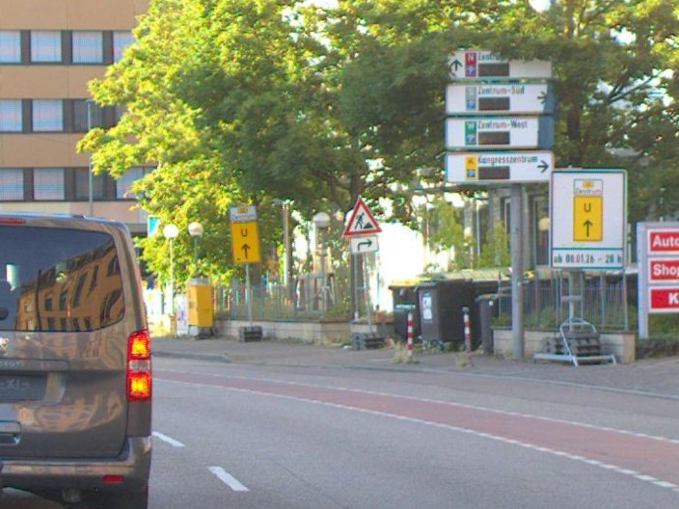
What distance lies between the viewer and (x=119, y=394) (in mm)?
18300

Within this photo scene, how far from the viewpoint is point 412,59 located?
55832mm

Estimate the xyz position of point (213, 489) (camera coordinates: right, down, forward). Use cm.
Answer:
(-86, 158, 2241)

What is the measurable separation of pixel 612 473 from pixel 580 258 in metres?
34.4

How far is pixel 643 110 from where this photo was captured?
5671 centimetres

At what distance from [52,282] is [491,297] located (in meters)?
35.3

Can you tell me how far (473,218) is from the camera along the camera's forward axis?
219 ft

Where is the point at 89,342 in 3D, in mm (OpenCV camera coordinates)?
(-1378, 483, 18198)

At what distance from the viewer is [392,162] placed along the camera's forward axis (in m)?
64.6

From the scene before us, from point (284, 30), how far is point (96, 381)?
50182 mm

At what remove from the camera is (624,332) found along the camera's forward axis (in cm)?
5261

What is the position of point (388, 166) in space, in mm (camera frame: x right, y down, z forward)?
(1041, -1871, 70867)

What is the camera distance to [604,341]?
5223 cm

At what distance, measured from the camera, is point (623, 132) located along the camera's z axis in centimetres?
5677

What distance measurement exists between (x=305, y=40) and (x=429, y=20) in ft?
9.25

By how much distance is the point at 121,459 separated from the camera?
18.2 metres

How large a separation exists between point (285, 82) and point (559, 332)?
45.6 ft

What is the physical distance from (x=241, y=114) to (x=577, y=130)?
18.3 meters
